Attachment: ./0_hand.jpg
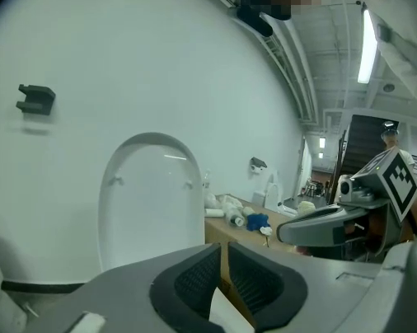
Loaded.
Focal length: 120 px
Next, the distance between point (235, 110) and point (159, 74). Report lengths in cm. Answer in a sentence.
The distance is about 68.0cm.
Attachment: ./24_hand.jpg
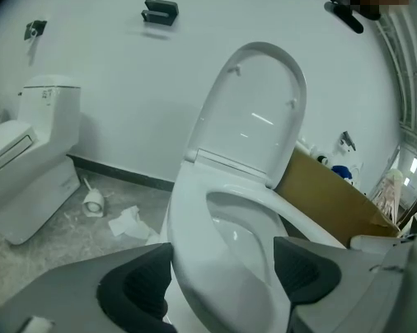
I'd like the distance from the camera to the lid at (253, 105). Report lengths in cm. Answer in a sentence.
That's 41.3cm.
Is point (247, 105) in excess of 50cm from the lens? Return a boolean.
false
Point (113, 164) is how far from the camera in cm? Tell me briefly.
Maybe 74.6cm.
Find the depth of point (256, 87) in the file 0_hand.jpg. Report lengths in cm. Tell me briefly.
Looks like 122.2cm.
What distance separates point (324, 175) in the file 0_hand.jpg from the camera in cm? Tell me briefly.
Roughly 349.1cm.
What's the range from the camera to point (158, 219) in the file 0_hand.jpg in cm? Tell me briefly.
Approximately 40.6cm.
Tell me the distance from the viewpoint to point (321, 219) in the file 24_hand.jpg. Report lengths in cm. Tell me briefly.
26.0cm from the camera.
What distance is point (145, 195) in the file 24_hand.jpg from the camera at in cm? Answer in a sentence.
The depth is 75.6cm.
